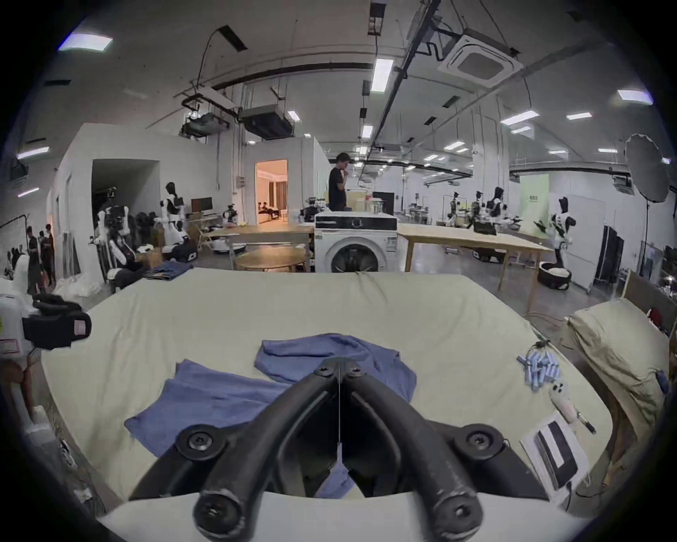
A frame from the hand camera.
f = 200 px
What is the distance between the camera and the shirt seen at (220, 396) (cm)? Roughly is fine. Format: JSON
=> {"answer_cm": 31}
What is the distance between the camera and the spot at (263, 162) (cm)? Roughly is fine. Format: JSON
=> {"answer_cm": 562}
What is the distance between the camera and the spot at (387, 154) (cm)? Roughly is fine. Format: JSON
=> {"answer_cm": 686}
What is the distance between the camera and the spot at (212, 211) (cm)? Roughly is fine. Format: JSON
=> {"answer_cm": 502}
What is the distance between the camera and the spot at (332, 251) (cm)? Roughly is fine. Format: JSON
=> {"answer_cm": 142}
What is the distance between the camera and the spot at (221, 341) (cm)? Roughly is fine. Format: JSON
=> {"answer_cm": 49}
